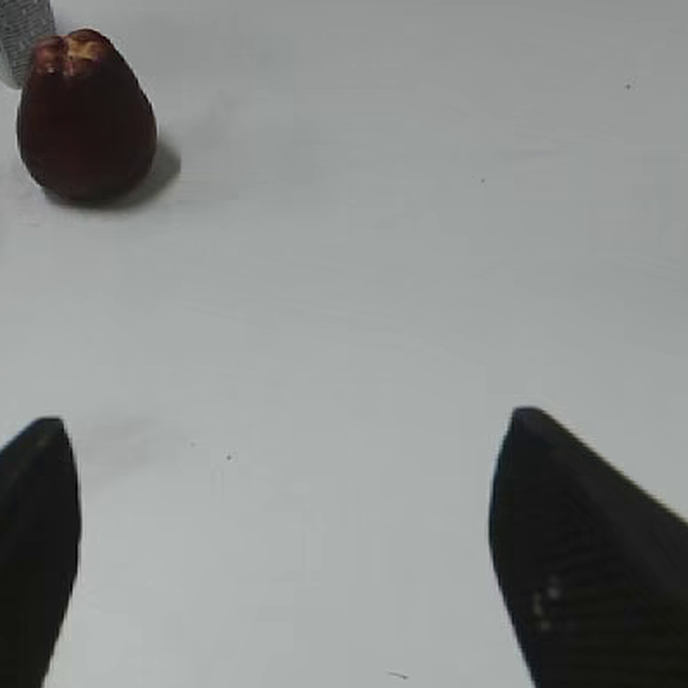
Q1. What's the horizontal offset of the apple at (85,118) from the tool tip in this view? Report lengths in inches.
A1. Estimate: 3.9in left.

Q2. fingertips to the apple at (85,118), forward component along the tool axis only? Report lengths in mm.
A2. 339mm from the fingertips.

